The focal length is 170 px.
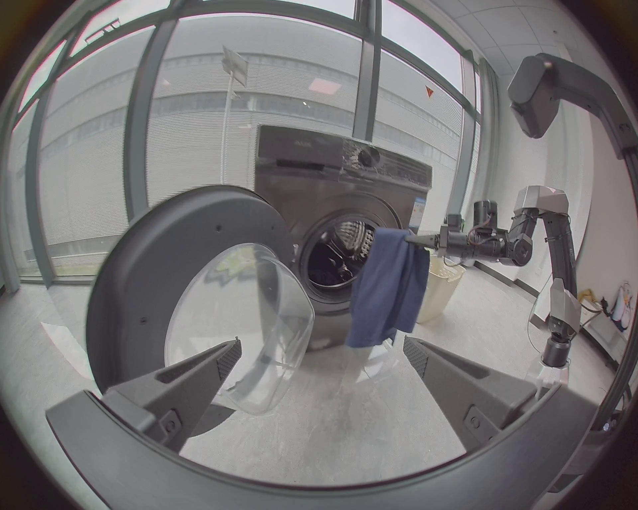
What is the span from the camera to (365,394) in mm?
557

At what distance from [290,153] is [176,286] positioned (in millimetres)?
357

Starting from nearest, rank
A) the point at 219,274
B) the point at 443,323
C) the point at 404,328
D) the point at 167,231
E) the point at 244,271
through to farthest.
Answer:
the point at 167,231 → the point at 219,274 → the point at 244,271 → the point at 404,328 → the point at 443,323

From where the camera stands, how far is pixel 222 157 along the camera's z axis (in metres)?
0.893

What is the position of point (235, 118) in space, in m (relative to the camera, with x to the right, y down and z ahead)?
(-0.504, -0.825, 0.812)

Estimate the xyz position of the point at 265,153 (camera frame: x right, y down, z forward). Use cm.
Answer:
(-12.2, -22.9, 34.9)

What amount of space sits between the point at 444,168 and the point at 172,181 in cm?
247.5

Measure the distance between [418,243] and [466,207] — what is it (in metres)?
2.053

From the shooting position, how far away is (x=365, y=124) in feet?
3.192

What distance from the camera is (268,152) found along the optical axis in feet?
1.152

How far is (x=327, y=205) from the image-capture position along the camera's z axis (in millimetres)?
464

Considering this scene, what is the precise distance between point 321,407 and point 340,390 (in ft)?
0.339

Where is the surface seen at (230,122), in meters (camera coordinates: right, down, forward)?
(-0.532, -0.802, 0.813)

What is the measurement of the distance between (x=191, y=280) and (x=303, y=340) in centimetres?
27.0

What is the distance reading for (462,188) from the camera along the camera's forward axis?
1583 millimetres

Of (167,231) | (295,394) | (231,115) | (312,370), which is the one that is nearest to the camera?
(167,231)

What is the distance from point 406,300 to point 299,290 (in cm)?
26.0

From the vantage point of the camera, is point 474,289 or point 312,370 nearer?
point 312,370

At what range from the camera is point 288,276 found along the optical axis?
323 mm

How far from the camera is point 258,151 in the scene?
0.336m

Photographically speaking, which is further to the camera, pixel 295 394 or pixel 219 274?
pixel 295 394

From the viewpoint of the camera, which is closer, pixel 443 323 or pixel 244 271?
pixel 244 271

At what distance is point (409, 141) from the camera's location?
1.259 meters
